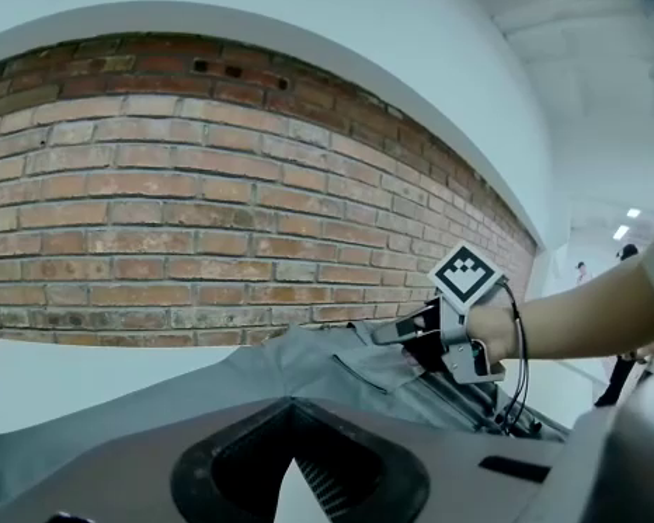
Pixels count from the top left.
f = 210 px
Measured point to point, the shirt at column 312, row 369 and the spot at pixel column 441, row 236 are 30.2 in apart.
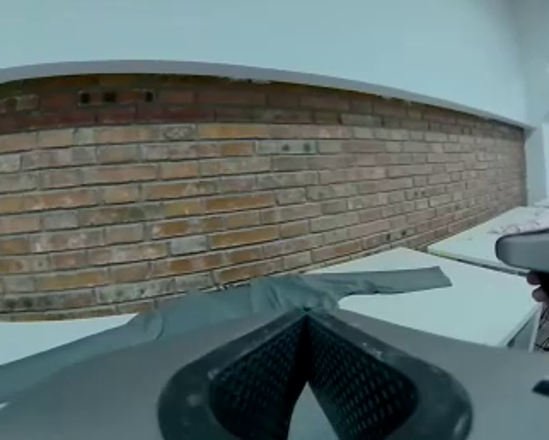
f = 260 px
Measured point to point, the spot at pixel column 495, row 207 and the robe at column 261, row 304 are 75.9 in apart.
